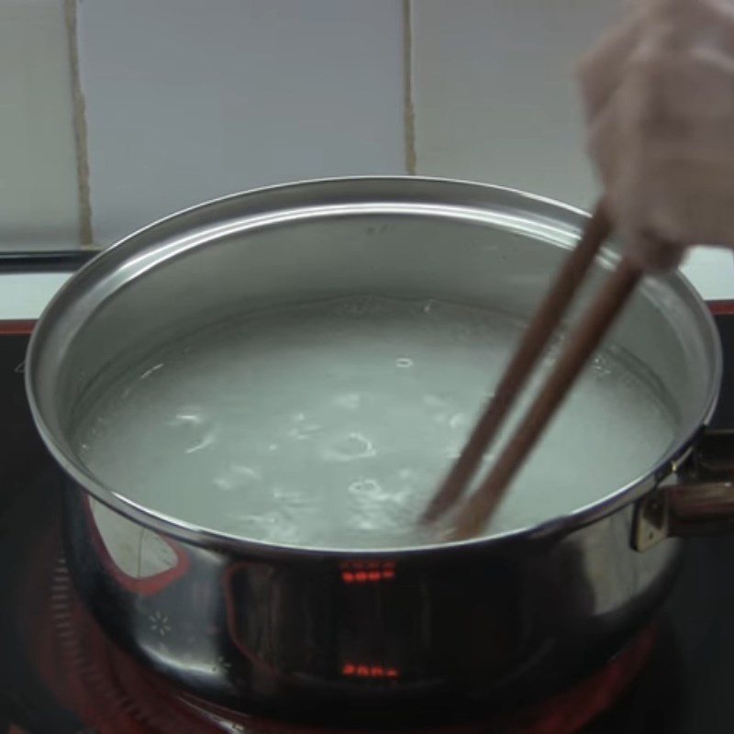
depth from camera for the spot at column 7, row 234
Approximately 969 mm.

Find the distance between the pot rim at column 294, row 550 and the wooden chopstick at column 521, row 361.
approx 130 mm

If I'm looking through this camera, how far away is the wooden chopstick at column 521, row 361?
Roughly 731 mm.

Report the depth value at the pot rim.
About 638 mm from the camera.

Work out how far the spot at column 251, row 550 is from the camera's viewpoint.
Looks like 641 mm.

